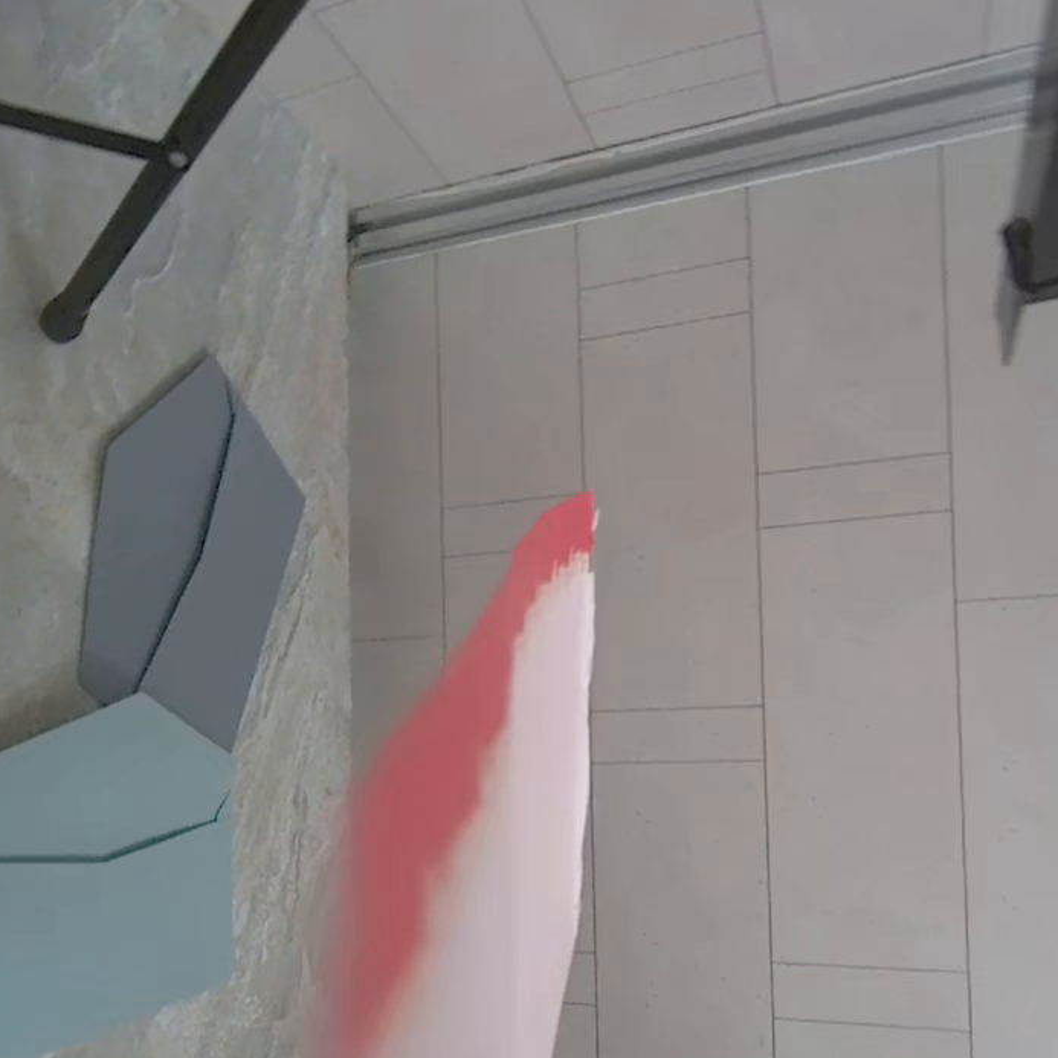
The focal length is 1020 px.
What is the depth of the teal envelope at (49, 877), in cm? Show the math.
Real size ≈ 15.2 cm
Opposite edges: (0, 751), (109, 1030)
Size in the image = √((109 − 0)² + (1030 − 751)²) = 300 px
Distance = focal length × real size ÷ size in the image = 1020 × 15.2 ÷ 300 = 51.7 cm
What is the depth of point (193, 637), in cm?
59.7
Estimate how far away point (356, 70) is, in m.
0.667
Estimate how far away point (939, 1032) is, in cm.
70.2
